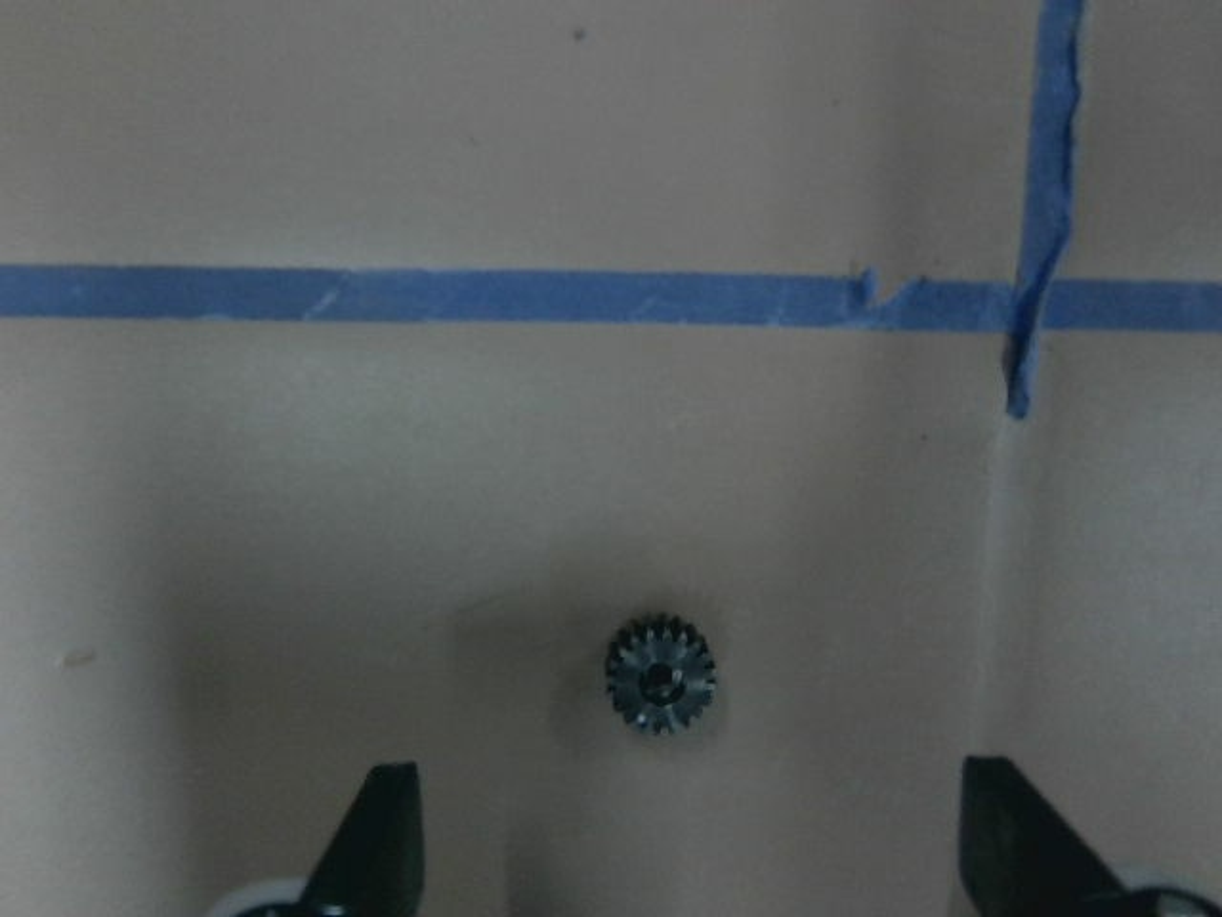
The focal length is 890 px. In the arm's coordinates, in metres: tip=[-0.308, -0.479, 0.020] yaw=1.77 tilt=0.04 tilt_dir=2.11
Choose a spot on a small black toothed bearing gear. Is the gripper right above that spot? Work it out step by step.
Small black toothed bearing gear: pixel (659, 660)
Where the gripper would land: (674, 736)
Error right in the picture ≈ -0.003 m
Error up in the picture ≈ 0.016 m
Picture right, in the arm's axes = (cos(yaw), sin(yaw)) = (cos(1.77), sin(1.77)) = (-0.198, 0.980)
Picture up, in the arm's axes = (-sin(yaw), cos(yaw)) = (-0.980, -0.198)
Move = error right × picture right + error up × picture up = -0.003 × (-0.198, 0.980) + 0.016 × (-0.980, -0.198) = (-0.015, -0.006) m
Goal = tip + move = (-0.308, -0.479) + (-0.015, -0.006) = (-0.323, -0.485) m
Length of the move = √((-0.015)² + (-0.006)²) = 0.016 m
Lined up (within 0.02 m)? 0.016 < 0.02, so yes
